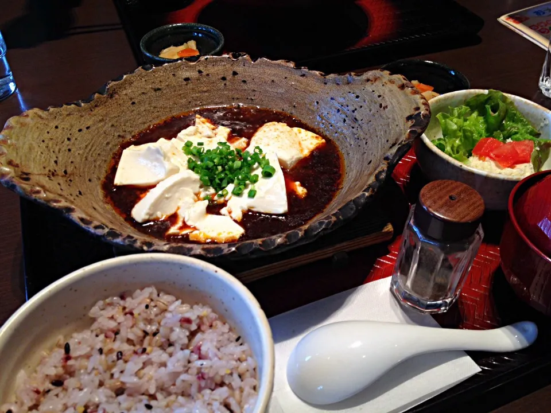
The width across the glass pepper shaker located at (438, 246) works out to 4.4 centimeters.
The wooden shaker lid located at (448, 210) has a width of 3.8 centimeters.
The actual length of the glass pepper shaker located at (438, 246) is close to 7.8 centimeters.
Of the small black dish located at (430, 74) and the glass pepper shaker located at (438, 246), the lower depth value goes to the glass pepper shaker.
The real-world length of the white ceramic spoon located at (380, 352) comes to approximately 13.7 centimeters.
